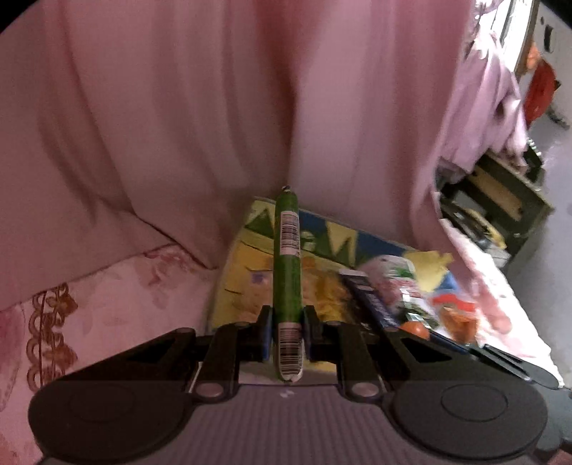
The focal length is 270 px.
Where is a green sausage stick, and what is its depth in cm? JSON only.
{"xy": [286, 264], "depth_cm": 15.5}
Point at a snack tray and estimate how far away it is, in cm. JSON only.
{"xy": [228, 282], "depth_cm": 29.2}
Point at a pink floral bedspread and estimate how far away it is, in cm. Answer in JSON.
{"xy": [107, 293], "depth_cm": 21.4}
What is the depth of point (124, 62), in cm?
17.0
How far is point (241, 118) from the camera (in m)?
0.32
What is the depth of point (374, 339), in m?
0.10
